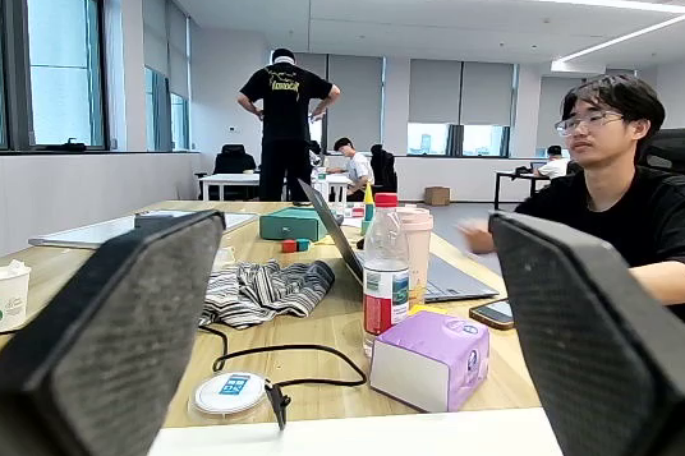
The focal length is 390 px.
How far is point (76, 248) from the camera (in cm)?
87.1
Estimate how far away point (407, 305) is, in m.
0.512
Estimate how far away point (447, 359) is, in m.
0.380
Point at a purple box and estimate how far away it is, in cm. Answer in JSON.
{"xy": [430, 359], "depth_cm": 38.3}
